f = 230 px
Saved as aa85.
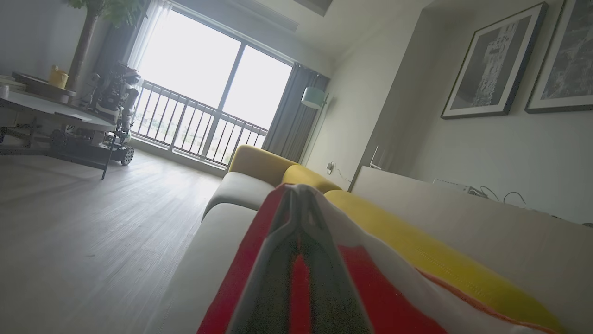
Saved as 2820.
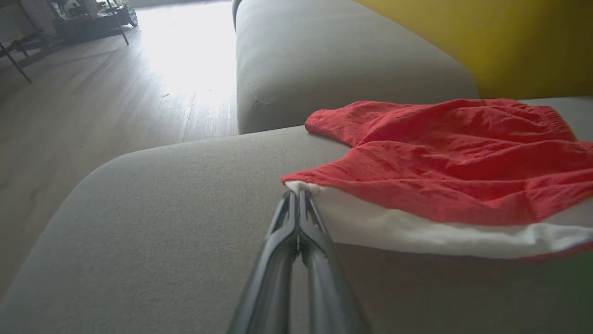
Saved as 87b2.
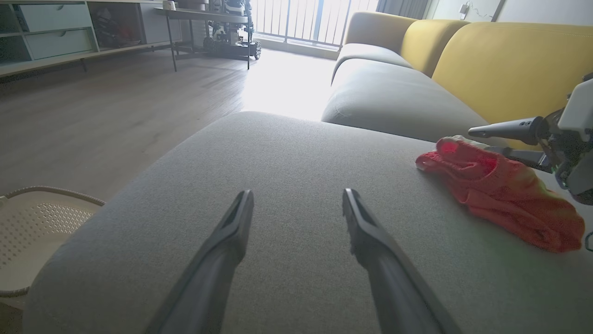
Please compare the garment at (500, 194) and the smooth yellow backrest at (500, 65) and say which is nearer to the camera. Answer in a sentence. The garment is closer.
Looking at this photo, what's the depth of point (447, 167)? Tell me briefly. Looks like 34 cm.
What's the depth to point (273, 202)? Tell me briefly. Around 29 cm.
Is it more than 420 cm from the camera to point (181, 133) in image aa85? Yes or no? No
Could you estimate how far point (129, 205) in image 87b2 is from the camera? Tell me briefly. About 29 cm from the camera.
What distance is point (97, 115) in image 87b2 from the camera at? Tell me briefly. Somewhere near 112 cm.
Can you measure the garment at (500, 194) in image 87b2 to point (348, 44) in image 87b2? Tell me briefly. Approximately 223 cm.
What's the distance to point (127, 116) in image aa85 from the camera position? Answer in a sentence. I'd say 202 cm.
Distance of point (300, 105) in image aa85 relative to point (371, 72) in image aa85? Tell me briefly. Estimated: 122 cm.
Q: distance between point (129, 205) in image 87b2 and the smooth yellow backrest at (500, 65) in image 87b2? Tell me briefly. Approximately 114 cm.
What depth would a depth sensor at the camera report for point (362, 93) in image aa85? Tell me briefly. 203 cm.
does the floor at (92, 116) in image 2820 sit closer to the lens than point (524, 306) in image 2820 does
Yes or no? No
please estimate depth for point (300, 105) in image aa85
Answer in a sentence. The camera is 308 cm from point (300, 105) in image aa85.
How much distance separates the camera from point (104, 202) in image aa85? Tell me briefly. Close to 142 cm.
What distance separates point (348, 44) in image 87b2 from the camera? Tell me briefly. 217 cm.
